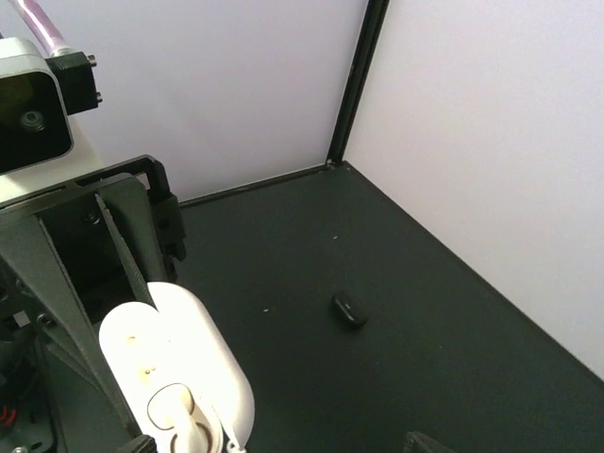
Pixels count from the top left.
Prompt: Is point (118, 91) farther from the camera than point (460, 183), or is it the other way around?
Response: Point (460, 183)

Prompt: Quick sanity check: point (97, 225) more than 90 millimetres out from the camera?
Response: Yes

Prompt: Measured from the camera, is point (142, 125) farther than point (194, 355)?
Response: Yes

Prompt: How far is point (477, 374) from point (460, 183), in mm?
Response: 348 millimetres

